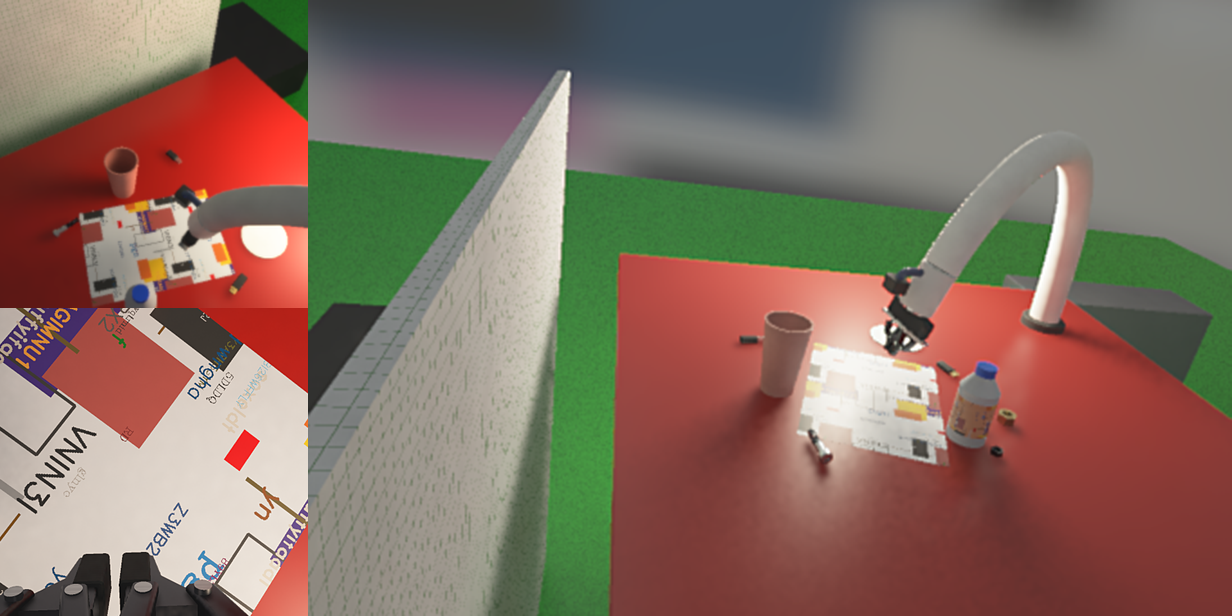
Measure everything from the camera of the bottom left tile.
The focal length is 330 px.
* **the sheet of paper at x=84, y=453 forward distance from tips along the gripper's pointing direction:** 0.054 metres
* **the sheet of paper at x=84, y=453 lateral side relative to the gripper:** left
